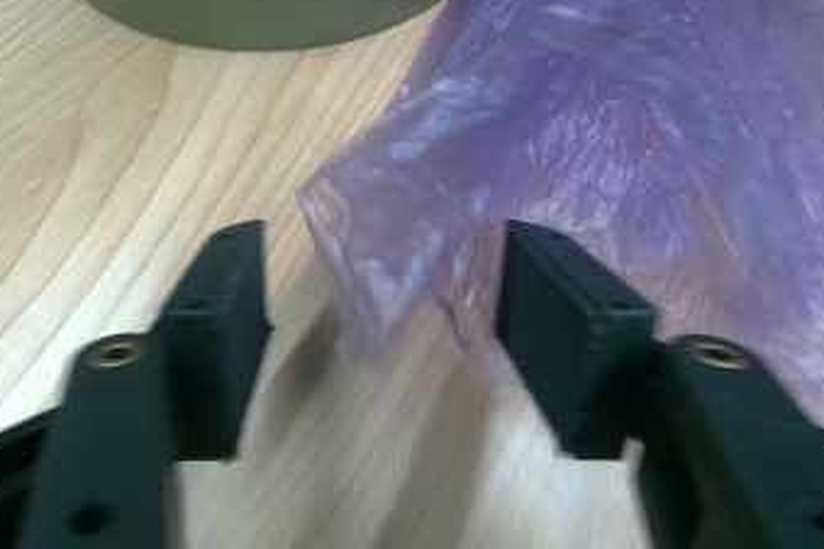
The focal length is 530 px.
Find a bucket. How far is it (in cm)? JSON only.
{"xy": [254, 1], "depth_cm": 15.6}
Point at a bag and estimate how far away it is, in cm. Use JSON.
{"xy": [620, 120], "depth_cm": 14.2}
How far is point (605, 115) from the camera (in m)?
0.143
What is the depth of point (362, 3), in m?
0.162
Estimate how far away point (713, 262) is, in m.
0.112
